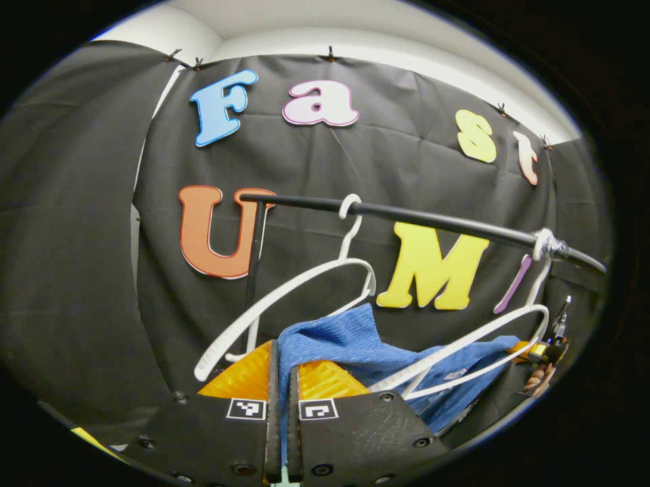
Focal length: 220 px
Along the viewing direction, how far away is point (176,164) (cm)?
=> 48.5 centimetres
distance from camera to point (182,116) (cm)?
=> 46.9 centimetres
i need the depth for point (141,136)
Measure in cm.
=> 41.6 centimetres
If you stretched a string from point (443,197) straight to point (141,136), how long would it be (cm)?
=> 93.4 centimetres
